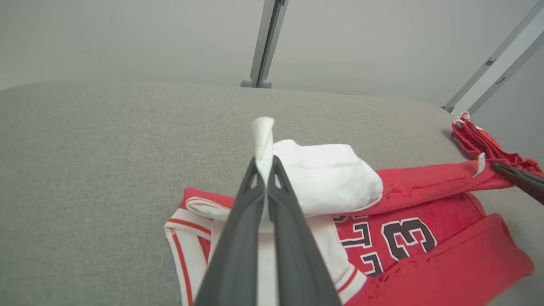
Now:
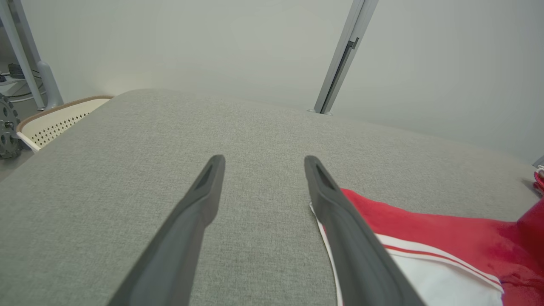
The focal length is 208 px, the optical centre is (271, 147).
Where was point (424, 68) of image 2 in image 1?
[355, 23]
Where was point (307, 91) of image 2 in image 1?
[239, 58]
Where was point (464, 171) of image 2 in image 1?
[396, 133]
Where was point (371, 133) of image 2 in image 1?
[309, 107]
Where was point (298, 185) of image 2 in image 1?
[234, 195]
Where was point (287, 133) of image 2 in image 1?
[216, 125]
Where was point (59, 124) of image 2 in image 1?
out of view
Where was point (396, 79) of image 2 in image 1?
[329, 37]
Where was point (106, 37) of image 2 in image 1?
out of view
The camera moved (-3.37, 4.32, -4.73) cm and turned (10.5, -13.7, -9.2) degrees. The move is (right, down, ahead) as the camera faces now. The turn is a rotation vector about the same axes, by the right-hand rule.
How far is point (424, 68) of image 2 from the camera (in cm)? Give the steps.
Match in image 1: (355, 23)
Lens distortion: small
Without the rotation = (355, 23) rotated by (-10.5, 13.7, 9.2) degrees = (427, 76)
Disparity in y = 76 − 68 = 8 px, too small to triangulate
Depth ≈ 67.3 cm
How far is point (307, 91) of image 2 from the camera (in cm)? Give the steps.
Match in image 1: (239, 58)
Lens distortion: small
Without the rotation = (239, 58) rotated by (-10.5, 13.7, 9.2) degrees = (300, 100)
Disparity in y = 100 − 91 = 9 px, too small to triangulate
Depth ≈ 73.9 cm
